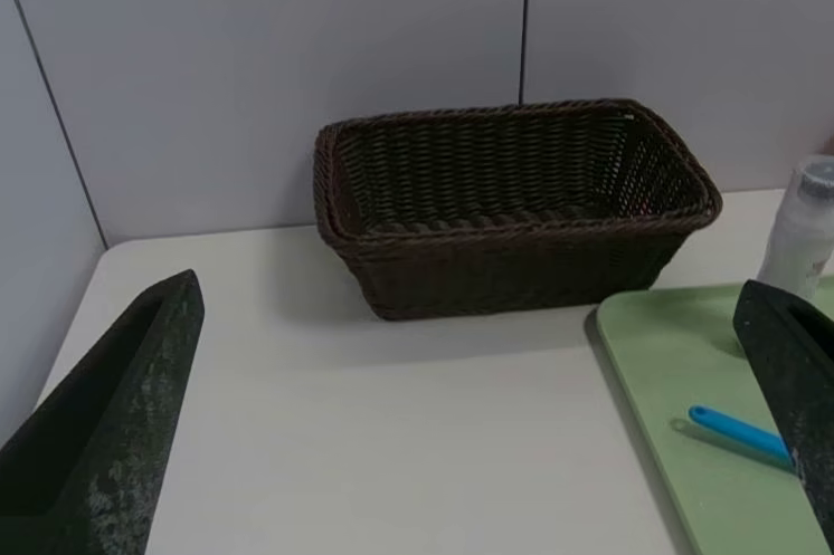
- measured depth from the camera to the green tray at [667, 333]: 55.7 centimetres
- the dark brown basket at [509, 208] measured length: 29.3 centimetres
